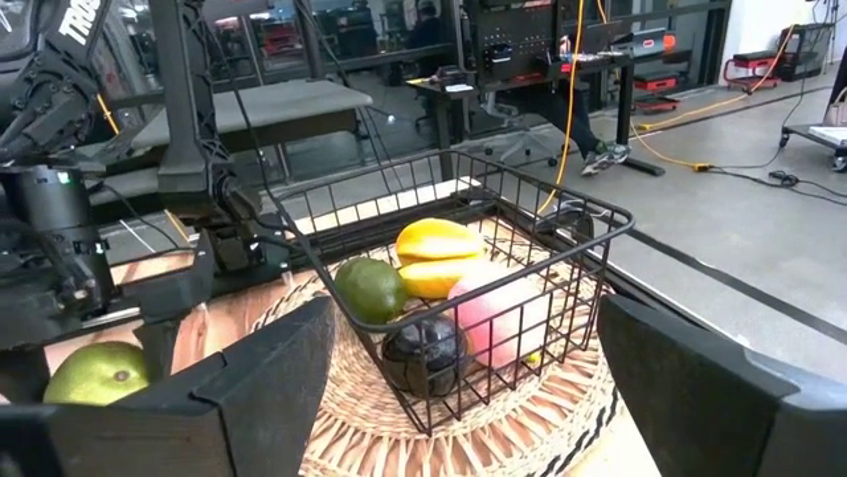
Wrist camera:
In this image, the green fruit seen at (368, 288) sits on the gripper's left.
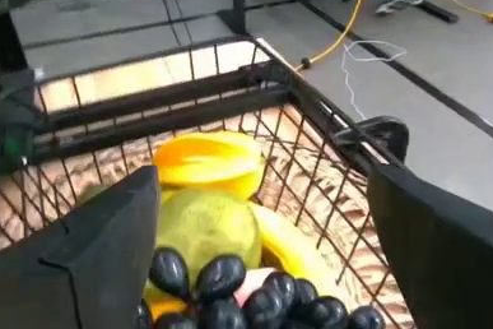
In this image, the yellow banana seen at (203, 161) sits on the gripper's left.
